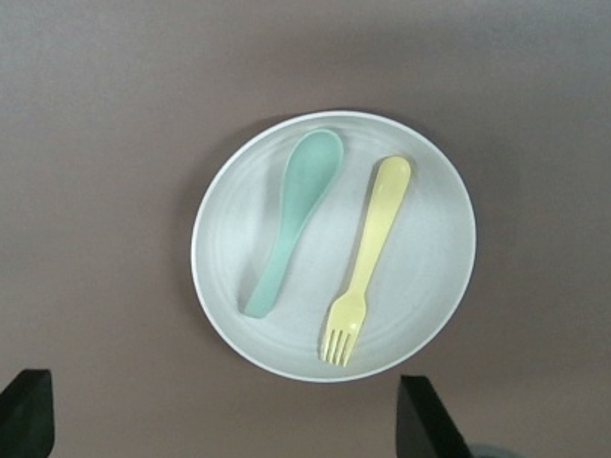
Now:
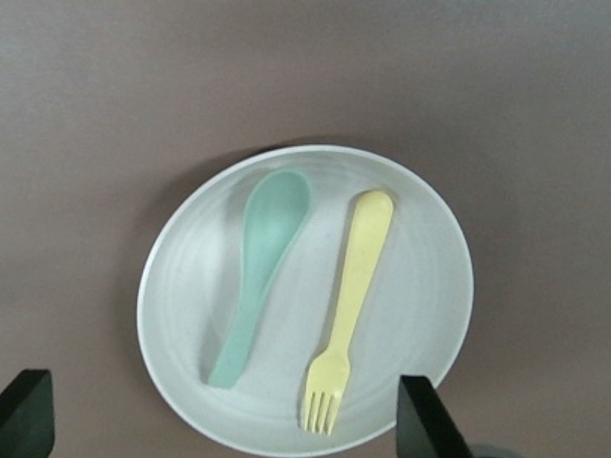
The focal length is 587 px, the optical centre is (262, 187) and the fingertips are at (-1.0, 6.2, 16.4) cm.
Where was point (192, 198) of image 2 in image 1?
[241, 151]
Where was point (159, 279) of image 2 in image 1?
[210, 218]
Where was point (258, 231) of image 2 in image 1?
[295, 183]
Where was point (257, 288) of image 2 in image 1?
[290, 234]
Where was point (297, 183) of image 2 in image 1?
[331, 144]
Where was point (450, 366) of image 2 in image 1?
[453, 313]
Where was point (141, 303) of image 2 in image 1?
[195, 237]
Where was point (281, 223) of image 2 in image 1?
[314, 179]
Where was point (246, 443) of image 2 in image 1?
[274, 366]
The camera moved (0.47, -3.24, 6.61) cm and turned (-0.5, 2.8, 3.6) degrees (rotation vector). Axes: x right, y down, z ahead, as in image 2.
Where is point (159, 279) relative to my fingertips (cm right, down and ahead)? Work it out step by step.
Match in image 1: (210, 218)
Lens distortion: small
Corrected for the turn = (210, 218) rotated by (0.5, -2.8, -3.6) degrees = (183, 217)
Parallax in y = 217 − 279 = -62 px
Pixels from centre = 217 − 187 = 30 px
Depth = (focal length × move down − pixels from centre × move ahead) / parallax = (587 × (-3.24) − 30 × 6.61) / (-62) = (-1901.88 − 198.3) / (-62) = -2100.18 / (-62) = 33.9 cm
Right of the camera = (x − centre x) × depth / focal length = (159 − 262) × 33.9 / 587 = -5.9 cm
Down from the camera = (y − centre y) × depth / focal length = (279 − 187) × 33.9 / 587 = 5.3 cm
Offset = (right, down, depth) − fingertips = (-5.9, 5.3, 33.9) − (-1.0, 6.2, 16.4) = (-4.9, -0.9, 17.5) cm
Would closing now pinch that exact spot? no
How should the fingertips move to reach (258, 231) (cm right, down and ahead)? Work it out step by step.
Match in image 1: (295, 183)
Lens distortion: small
Corrected for the turn = (295, 183) rotated by (0.5, -2.8, -3.6) degrees = (266, 177)
Parallax in y = 177 − 231 = -54 px
Pixels from centre = 177 − 187 = -10 px
Depth = (focal length × move down − pixels from centre × move ahead) / parallax = (587 × (-3.24) − (-10) × 6.61) / (-54) = (-1901.88 − (-66.1)) / (-54) = -1835.78 / (-54) = 34.0 cm
Right of the camera = (x − centre x) × depth / focal length = (258 − 262) × 34.0 / 587 = -0.2 cm
Down from the camera = (y − centre y) × depth / focal length = (231 − 187) × 34.0 / 587 = 2.5 cm
Offset = (right, down, depth) − fingertips = (-0.2, 2.5, 34.0) − (-1.0, 6.2, 16.4) = (0.8, -3.7, 17.6) cm
Would closing now pinch that exact spot? no
